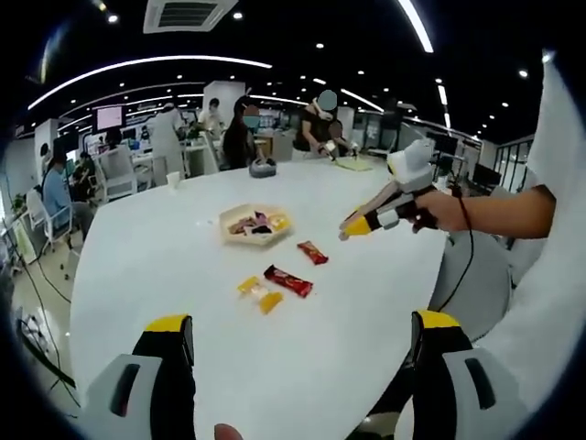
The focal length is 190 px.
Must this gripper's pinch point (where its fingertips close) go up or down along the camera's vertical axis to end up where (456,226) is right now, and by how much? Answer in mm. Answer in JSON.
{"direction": "up", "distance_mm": 47}

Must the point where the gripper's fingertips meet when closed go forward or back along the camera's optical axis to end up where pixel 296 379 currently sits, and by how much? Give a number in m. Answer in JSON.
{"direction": "forward", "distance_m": 0.079}

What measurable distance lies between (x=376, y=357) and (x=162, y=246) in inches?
21.27

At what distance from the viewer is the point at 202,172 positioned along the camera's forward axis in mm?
2622

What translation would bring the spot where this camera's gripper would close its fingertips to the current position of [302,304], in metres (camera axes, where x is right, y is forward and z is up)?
(0.010, 0.200, -0.091)

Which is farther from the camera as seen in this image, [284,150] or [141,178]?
[284,150]

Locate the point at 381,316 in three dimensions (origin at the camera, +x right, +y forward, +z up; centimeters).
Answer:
(15.0, 30.2, -16.6)

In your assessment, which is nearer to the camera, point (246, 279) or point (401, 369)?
point (401, 369)

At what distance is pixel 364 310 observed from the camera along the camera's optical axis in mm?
317

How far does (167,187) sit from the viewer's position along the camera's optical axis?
83.6cm

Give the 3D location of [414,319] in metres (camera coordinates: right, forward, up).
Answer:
(0.070, 0.092, -0.057)

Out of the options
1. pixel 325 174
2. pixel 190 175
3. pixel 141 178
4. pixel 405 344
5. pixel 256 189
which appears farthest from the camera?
pixel 190 175

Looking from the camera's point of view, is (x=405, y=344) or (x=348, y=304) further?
(x=348, y=304)

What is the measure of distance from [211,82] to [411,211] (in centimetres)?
612.2

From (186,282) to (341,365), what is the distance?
32.2cm

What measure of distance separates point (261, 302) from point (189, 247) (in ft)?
0.847

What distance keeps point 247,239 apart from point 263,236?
1.53 inches

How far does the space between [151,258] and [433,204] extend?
23.85 inches

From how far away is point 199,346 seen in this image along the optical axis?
0.225m

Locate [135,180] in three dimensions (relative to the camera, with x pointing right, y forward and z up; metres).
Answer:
(-1.683, 1.444, 0.463)

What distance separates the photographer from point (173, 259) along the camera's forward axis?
0.386 meters

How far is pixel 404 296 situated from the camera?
343mm

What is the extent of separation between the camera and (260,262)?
0.418 m

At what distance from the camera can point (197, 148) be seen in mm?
2376

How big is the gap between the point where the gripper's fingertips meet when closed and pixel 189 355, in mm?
77

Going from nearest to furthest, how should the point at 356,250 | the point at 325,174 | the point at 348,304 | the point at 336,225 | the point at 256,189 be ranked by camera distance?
the point at 348,304
the point at 356,250
the point at 336,225
the point at 256,189
the point at 325,174

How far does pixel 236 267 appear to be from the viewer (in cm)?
39.7
